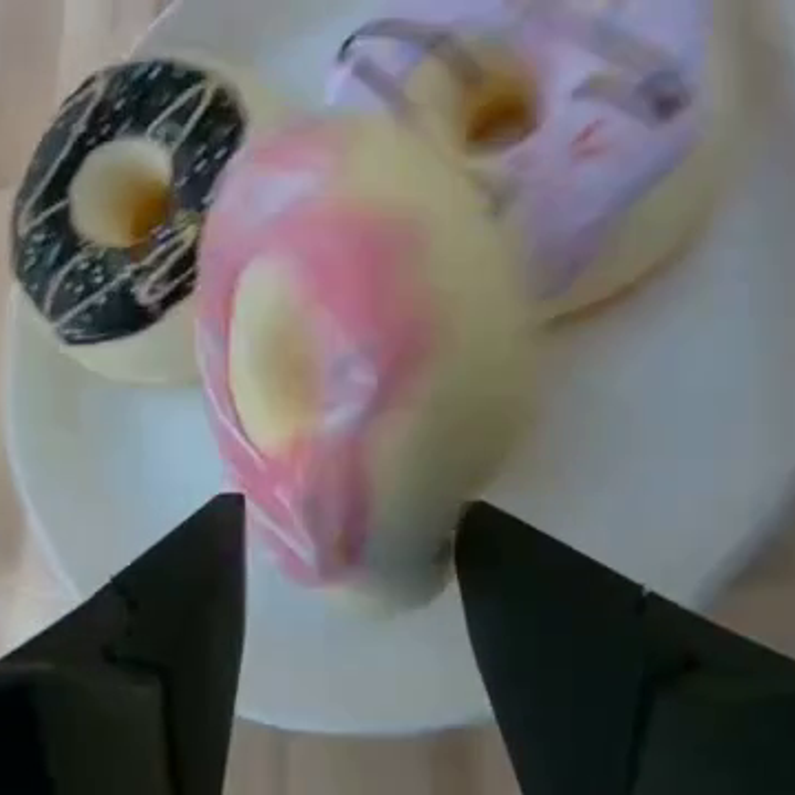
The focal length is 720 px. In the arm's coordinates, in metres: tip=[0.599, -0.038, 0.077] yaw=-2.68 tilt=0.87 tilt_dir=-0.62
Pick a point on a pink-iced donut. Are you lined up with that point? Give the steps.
Pink-iced donut: pixel (345, 374)
Spot straight below the gripper: (362, 532)
Offset right in the image ≈ 0.009 m (measured in the arm's xy plane; from this camera angle, the point appears left of the landing spot)
Offset up in the image ≈ 0.016 m
Image right, in the arm's axes = (cos(yaw), sin(yaw)) = (cos(-2.68), sin(-2.68)) = (-0.895, -0.445)
Image up, in the arm's axes = (-sin(yaw), cos(yaw)) = (0.445, -0.895)
Move = offset right · image right + offset up · image up = 0.009 · (-0.895, -0.445) + 0.016 · (0.445, -0.895) = (-0.001, -0.018) m
Goal = tip + move = (0.599, -0.038) + (-0.001, -0.018) = (0.598, -0.056) m
Length of the move = √((-0.001)² + (-0.018)²) = 0.018 m
Lined up (within 0.02 m)? 0.018 < 0.02, so yes
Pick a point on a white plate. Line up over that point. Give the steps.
White plate: pixel (774, 398)
Spot straight below the gripper: (362, 532)
Offset right in the image ≈ 0.061 m
Offset up in the image ≈ 0.023 m
Image right, in the arm's axes = (cos(yaw), sin(yaw)) = (cos(-2.68), sin(-2.68)) = (-0.895, -0.445)
Image up, in the arm's axes = (-sin(yaw), cos(yaw)) = (0.445, -0.895)
Move = offset right · image right + offset up · image up = 0.061 · (-0.895, -0.445) + 0.023 · (0.445, -0.895) = (-0.044, -0.048) m
Goal = tip + move = (0.599, -0.038) + (-0.044, -0.048) = (0.555, -0.086) m
Length of the move = √((-0.044)² + (-0.048)²) = 0.065 m
Lined up before the move (within 0.02 m)? 0.065 ≥ 0.02, so no
